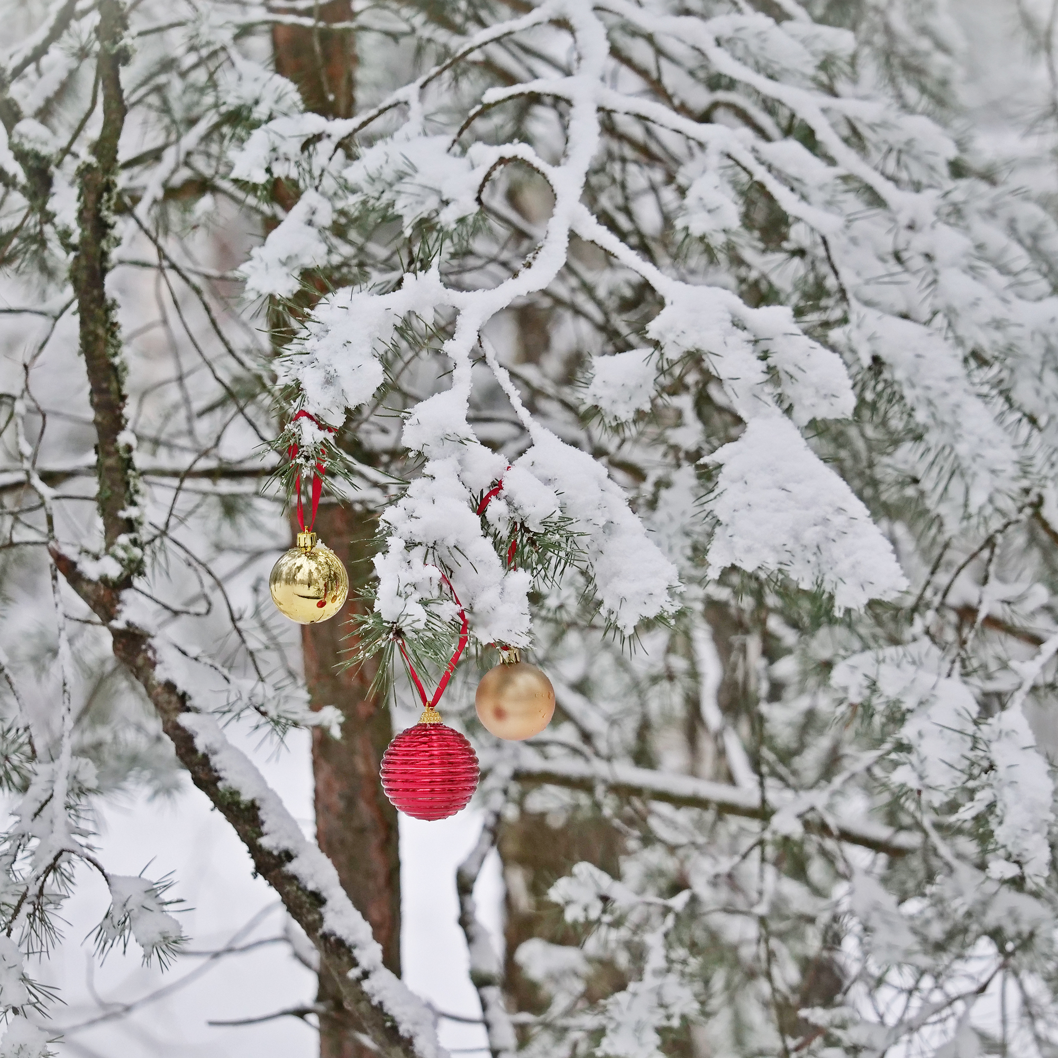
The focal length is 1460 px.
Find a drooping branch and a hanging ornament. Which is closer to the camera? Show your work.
Drooping branch: pixel (698, 798), depth ≈ 159.2 cm
Hanging ornament: pixel (431, 749), depth ≈ 85.7 cm
Comparison: 85.7 < 159.2
Closer: hanging ornament
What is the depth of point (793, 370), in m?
0.891
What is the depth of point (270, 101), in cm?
104.1
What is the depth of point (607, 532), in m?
0.803
